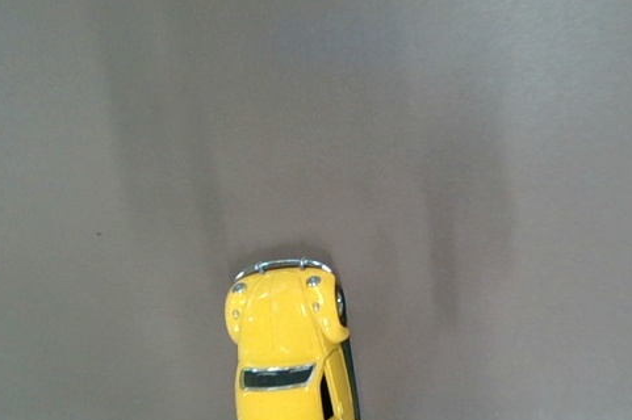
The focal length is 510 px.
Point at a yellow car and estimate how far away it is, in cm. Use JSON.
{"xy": [298, 416], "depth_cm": 18.6}
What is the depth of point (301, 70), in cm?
19.6
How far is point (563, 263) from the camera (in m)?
0.198
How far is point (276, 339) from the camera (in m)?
0.190
